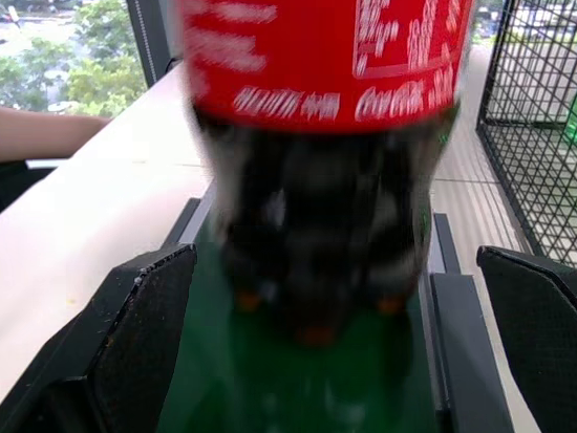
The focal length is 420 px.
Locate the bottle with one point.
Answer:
(322, 131)

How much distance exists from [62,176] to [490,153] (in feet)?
1.239

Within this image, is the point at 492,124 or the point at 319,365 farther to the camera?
the point at 492,124

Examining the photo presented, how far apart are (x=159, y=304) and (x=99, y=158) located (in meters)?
0.364

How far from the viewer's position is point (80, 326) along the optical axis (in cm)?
6.3

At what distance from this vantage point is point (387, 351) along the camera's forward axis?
0.120m

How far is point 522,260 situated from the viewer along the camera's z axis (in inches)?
3.23

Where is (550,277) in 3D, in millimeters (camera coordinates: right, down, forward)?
(47, 11, 73)

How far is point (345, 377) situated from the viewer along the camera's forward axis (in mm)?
115

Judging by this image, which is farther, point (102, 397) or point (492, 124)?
point (492, 124)

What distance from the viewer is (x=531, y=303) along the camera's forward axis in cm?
7.7

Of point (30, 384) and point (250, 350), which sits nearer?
point (30, 384)

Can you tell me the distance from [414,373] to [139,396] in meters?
0.078

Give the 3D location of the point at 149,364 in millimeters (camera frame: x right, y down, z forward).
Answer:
(-25, 26, 73)

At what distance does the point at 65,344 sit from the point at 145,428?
0.022 meters

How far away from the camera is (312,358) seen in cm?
11.9

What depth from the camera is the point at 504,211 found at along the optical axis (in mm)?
287

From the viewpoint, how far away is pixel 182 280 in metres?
0.093
